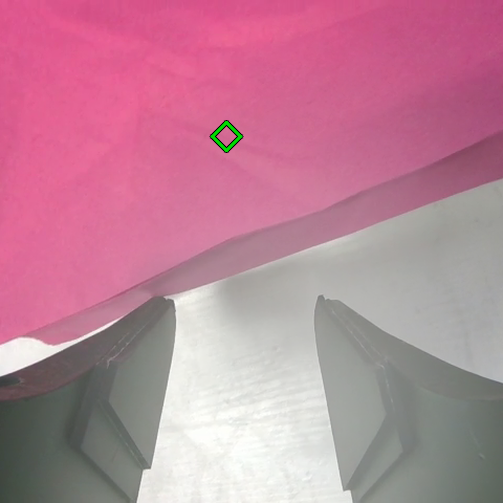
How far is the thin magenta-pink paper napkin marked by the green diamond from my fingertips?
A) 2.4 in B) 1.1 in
A
